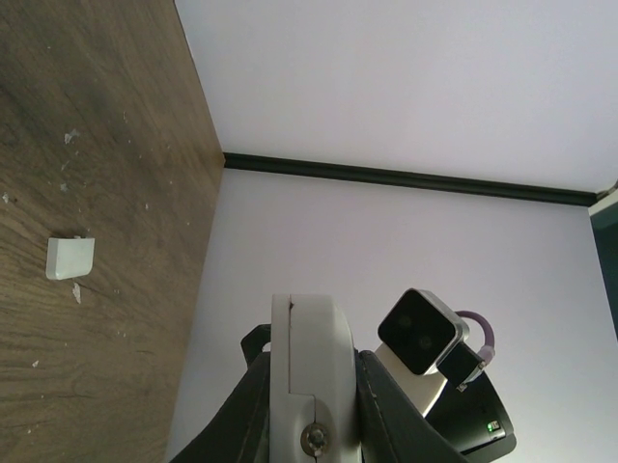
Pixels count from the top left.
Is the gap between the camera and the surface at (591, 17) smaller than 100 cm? yes
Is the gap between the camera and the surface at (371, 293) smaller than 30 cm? no
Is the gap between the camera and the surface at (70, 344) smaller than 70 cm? yes
